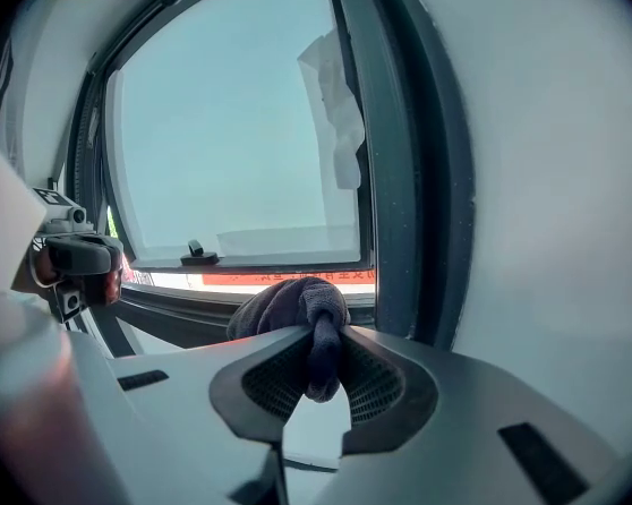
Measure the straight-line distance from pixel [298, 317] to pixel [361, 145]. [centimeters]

23.0 cm

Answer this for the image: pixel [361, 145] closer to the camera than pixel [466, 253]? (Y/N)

N

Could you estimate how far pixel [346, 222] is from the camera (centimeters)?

31.5 cm

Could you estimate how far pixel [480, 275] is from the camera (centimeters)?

8.0 cm

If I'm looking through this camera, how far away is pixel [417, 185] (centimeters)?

10.4 cm

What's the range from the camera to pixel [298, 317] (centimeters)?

10.9 cm

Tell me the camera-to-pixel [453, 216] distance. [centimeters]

8.9 cm

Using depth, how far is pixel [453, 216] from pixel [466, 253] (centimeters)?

2.6 cm

